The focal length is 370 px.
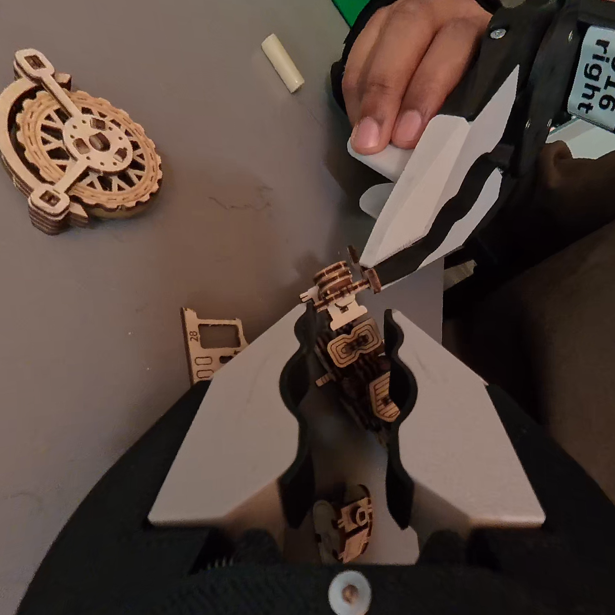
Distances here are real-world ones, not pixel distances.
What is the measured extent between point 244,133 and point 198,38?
0.137 ft

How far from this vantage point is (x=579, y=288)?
0.260 metres

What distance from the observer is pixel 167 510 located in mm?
65

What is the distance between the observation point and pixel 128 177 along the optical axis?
12.3cm

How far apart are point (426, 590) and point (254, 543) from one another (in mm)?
27

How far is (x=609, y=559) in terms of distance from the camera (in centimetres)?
4.8

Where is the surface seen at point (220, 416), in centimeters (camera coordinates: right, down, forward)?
(-1.9, 2.6, 8.5)

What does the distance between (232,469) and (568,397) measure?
9.63 inches

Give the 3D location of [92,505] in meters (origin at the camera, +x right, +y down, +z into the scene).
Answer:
(-0.037, 0.036, 0.068)

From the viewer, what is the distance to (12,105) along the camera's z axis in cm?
11.1

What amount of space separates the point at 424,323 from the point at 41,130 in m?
0.212

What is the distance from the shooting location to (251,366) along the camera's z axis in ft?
0.333

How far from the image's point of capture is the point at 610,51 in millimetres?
166

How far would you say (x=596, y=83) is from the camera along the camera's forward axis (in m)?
0.177

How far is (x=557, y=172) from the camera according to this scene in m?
0.353

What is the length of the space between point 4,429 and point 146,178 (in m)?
0.078

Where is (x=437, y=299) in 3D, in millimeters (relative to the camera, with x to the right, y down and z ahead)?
(103, -4, 274)

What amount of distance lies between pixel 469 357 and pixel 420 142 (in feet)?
0.713
